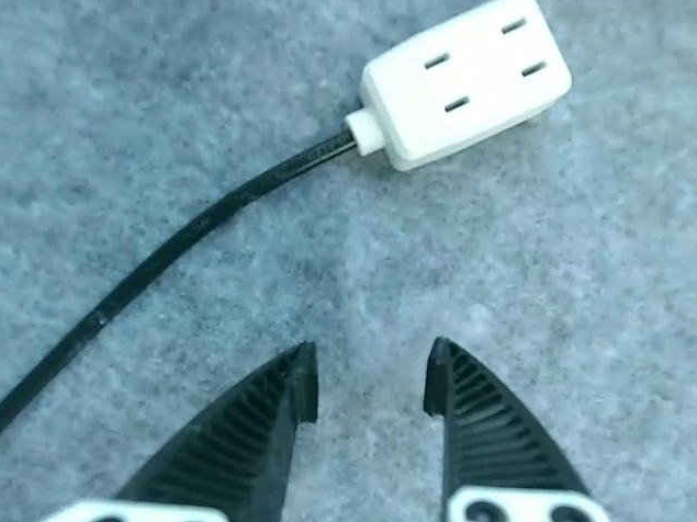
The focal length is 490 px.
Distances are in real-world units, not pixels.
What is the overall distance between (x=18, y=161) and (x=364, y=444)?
4.51 inches

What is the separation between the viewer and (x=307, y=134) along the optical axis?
13.5cm

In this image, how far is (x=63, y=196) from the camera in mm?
127

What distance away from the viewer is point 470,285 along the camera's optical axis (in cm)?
14.0

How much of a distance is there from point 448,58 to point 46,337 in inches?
4.82

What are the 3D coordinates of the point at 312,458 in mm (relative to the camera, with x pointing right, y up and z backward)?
(-10, -53, -132)

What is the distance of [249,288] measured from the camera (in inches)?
5.21

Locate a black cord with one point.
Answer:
(184,244)

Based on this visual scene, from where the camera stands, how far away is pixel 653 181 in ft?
0.480

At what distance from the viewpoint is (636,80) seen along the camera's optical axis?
0.484 ft

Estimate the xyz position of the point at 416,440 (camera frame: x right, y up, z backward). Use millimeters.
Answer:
(19, -49, -136)

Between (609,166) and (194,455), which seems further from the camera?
(609,166)

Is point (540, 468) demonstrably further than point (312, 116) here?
No

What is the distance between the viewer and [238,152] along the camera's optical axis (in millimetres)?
132

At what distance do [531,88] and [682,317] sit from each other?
8.3 cm

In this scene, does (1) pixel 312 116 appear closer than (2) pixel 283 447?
No

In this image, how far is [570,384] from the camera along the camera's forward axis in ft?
0.466

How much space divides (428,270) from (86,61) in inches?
4.12
